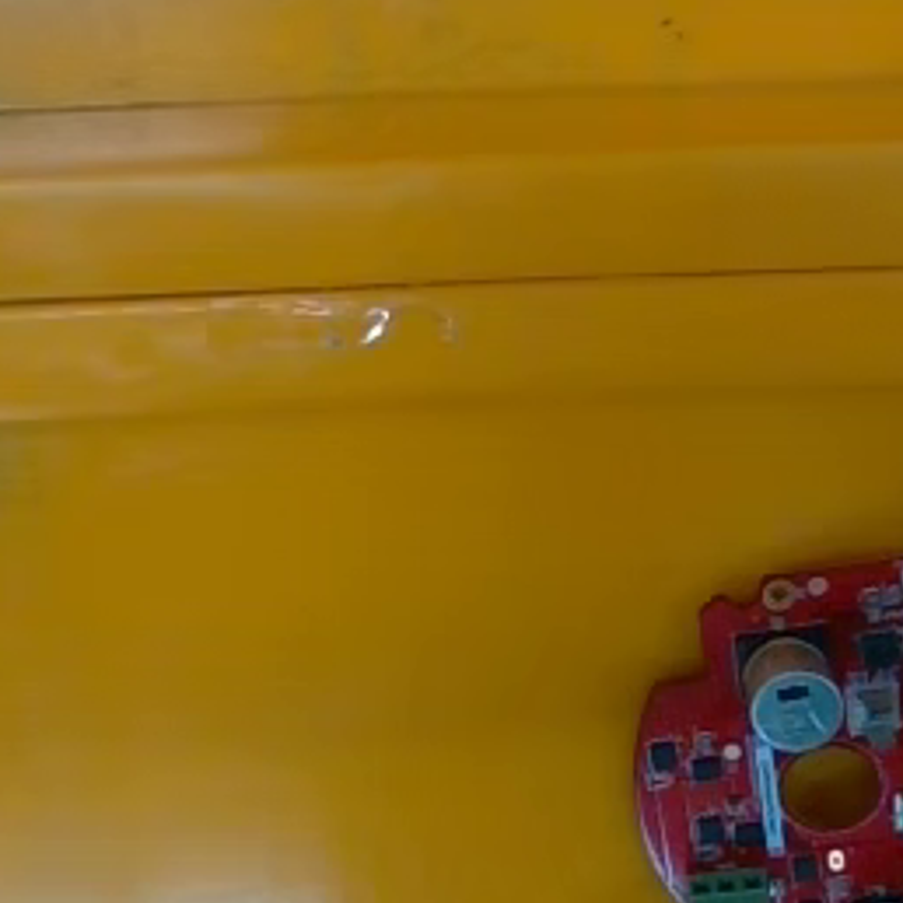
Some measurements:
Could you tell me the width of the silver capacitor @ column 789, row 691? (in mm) About 16 millimetres.
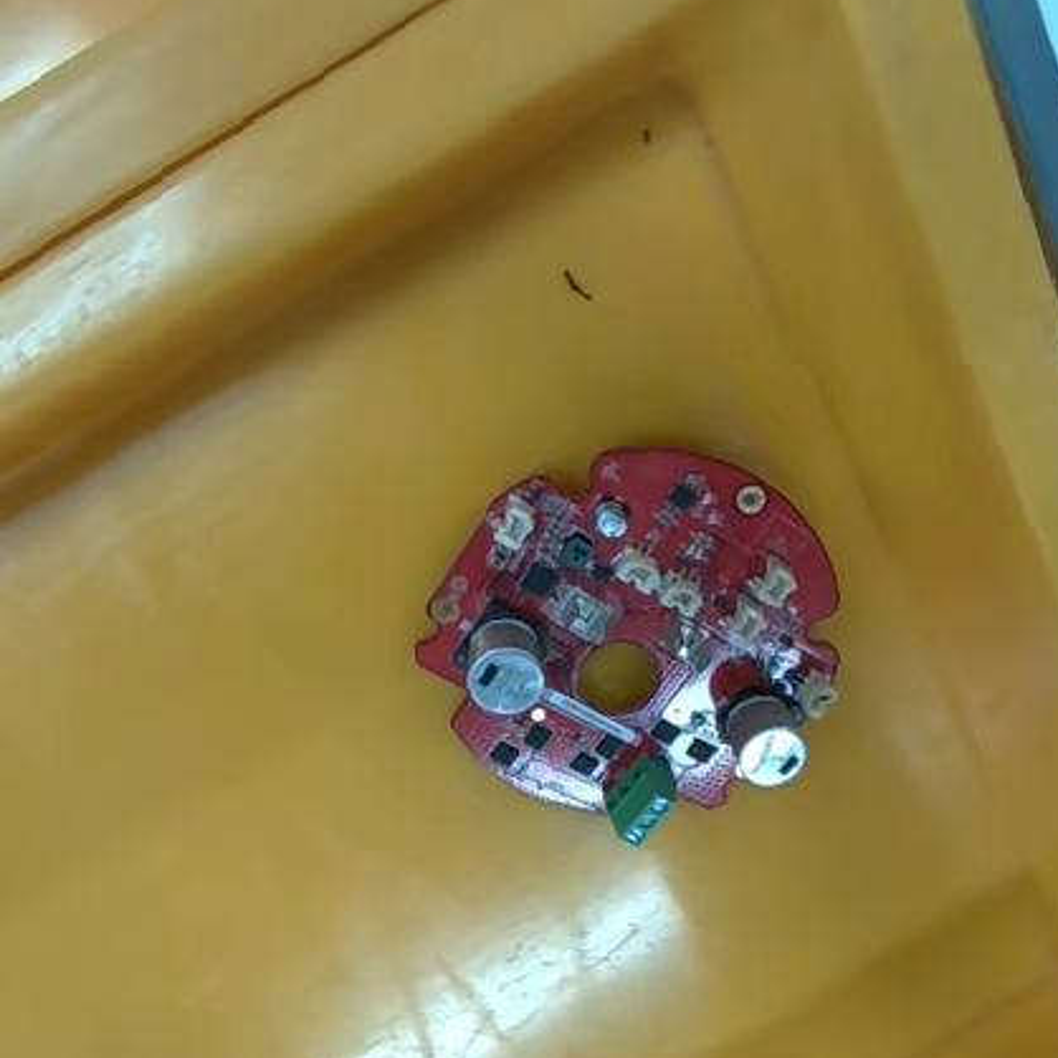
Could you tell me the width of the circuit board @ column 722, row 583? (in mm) About 84 millimetres.
